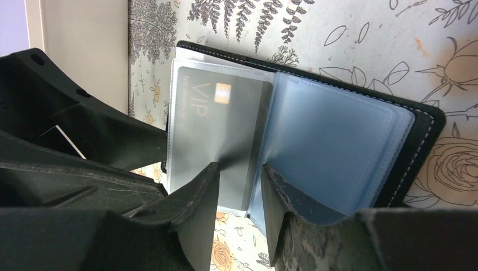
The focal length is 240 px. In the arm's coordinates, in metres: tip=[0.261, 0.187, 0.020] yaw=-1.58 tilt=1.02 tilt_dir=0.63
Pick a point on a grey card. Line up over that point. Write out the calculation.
Grey card: pixel (217, 121)
Where the gripper would land: (240, 168)
Error right in the picture ~ -0.007 m
Error up in the picture ~ 0.028 m
Picture right, in the arm's axes = (cos(yaw), sin(yaw)) = (cos(-1.58), sin(-1.58)) = (-0.009, -1.000)
Picture up, in the arm's axes = (-sin(yaw), cos(yaw)) = (1.000, -0.009)
Move = error right * picture right + error up * picture up = -0.007 * (-0.009, -1.000) + 0.028 * (1.000, -0.009) = (0.028, 0.007) m
Goal = tip + move = (0.261, 0.187) + (0.028, 0.007) = (0.289, 0.194) m
Distance to move = sqrt(0.028**2 + 0.007**2) = 0.029 m
Lined up already (within 0.02 m)? 0.029 >= 0.02, so no
